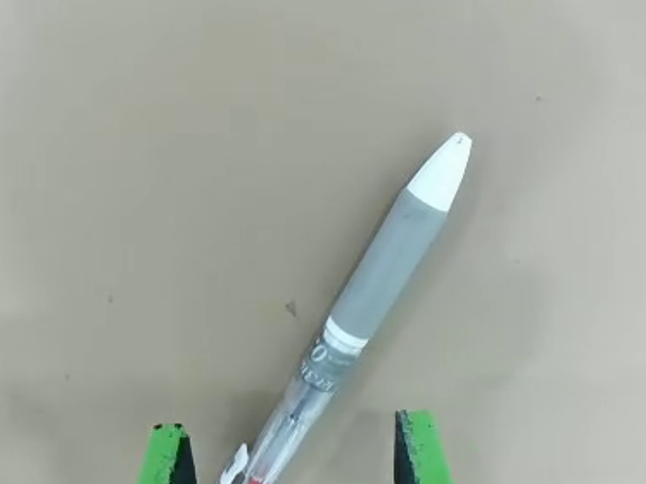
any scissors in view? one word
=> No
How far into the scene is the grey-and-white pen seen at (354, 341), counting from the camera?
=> roughly 0.15 metres
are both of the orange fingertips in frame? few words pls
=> Both visible, but they're green.
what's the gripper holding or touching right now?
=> Nothing, the fingers are apart and not gripping anything.
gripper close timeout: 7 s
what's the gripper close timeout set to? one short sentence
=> The gripper close timeout is 7 s.
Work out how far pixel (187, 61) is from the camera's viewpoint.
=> roughly 0.12 metres
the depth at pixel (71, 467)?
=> roughly 0.16 metres
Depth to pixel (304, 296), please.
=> roughly 0.15 metres
